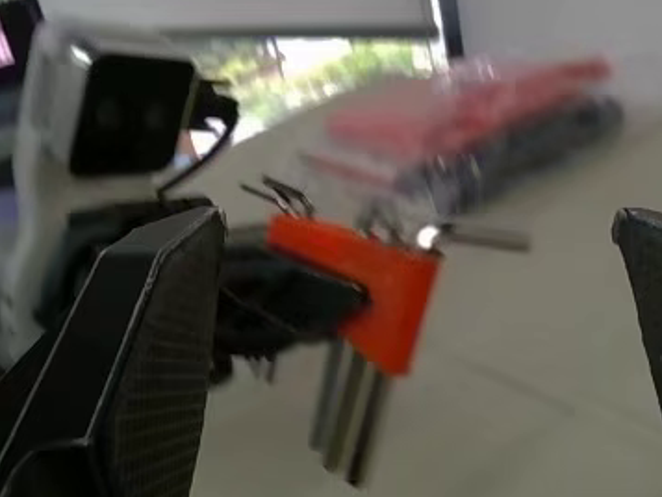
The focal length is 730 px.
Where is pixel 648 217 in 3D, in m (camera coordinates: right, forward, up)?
(0.041, 0.095, 0.004)

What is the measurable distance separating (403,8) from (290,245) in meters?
0.89

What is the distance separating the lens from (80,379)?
65 millimetres

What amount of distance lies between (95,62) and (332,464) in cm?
13.0

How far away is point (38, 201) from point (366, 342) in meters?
0.12

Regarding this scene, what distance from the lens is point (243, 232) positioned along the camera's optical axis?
205 mm

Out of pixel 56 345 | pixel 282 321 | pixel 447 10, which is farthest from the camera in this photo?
pixel 447 10

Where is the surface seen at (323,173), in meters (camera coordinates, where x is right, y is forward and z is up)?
(-0.006, 0.649, 0.067)

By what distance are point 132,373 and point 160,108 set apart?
18.0 centimetres

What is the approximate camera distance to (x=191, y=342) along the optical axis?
0.278 ft

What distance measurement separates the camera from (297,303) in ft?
0.61

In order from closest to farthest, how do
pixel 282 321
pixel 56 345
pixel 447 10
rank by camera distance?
pixel 56 345, pixel 282 321, pixel 447 10

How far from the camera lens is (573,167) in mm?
593

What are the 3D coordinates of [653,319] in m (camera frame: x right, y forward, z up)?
(0.042, 0.095, -0.009)

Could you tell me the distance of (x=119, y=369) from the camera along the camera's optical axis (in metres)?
0.07

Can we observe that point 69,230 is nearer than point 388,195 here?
Yes

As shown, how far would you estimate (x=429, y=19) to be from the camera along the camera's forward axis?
1002mm

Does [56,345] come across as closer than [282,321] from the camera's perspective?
Yes

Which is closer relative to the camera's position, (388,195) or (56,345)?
(56,345)

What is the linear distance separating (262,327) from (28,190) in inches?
3.54

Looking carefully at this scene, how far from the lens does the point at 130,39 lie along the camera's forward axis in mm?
226

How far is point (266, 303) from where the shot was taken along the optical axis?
0.19 meters
